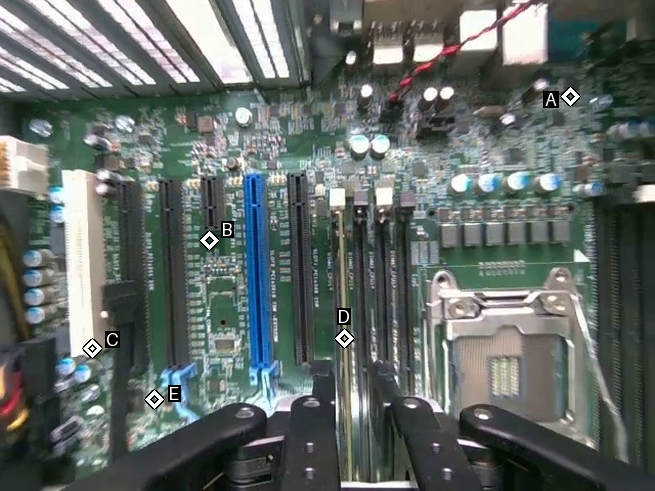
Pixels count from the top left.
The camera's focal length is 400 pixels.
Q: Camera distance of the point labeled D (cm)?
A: 19.4 cm
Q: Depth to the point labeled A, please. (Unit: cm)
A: 19.2 cm
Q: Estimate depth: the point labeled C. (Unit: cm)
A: 18.6 cm
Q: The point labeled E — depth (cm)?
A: 19.9 cm
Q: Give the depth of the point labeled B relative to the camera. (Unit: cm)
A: 19.7 cm
